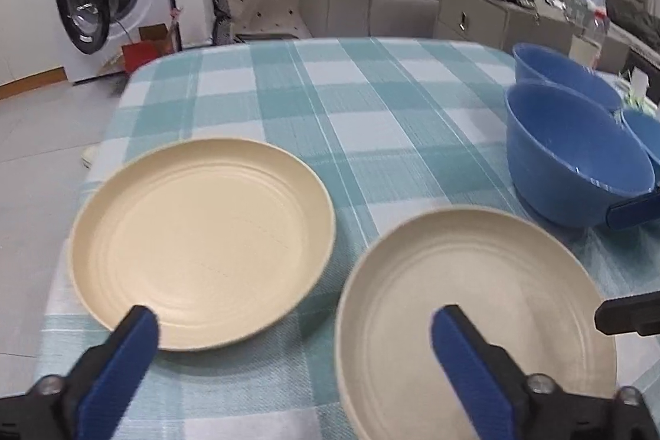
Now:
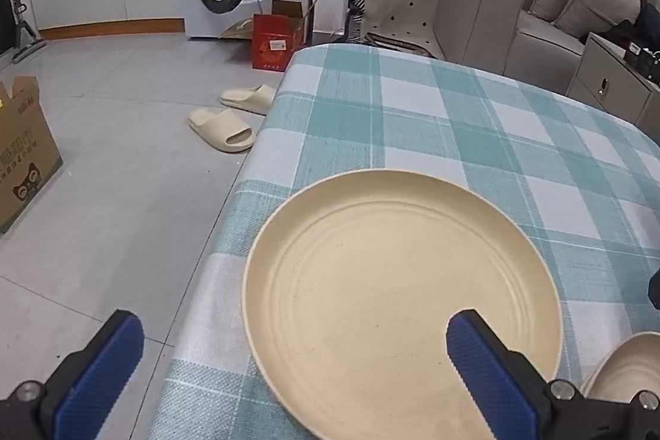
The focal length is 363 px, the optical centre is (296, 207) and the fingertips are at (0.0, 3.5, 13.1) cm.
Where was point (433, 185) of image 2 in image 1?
[216, 144]
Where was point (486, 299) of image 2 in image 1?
[268, 218]
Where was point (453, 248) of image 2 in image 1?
[238, 187]
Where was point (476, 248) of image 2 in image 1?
[259, 182]
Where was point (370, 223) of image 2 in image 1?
[167, 187]
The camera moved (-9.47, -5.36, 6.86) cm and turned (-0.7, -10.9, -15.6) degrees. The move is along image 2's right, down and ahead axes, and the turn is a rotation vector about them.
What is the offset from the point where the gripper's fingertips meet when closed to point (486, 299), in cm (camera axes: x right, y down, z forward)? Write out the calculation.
Same point in image 1: (268, 218)
Lens distortion: too large to triangulate
Depth by eye ≈ 21.0 cm
Right of the camera ≈ 12.6 cm
Down from the camera ≈ 6.1 cm
From the fingertips = (right, down, depth) − fingertips = (12.6, 6.1, 21.0) − (0.0, 3.5, 13.1) = (12.6, 2.6, 7.9) cm
Between the fingers? no
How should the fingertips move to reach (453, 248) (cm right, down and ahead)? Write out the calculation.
Same point in image 1: (238, 187)
Lens distortion: too large to triangulate
Depth by eye ≈ 23.4 cm
Right of the camera ≈ 10.9 cm
Down from the camera ≈ 2.9 cm
From the fingertips = (right, down, depth) − fingertips = (10.9, 2.9, 23.4) − (0.0, 3.5, 13.1) = (10.9, -0.6, 10.3) cm
Between the fingers? no
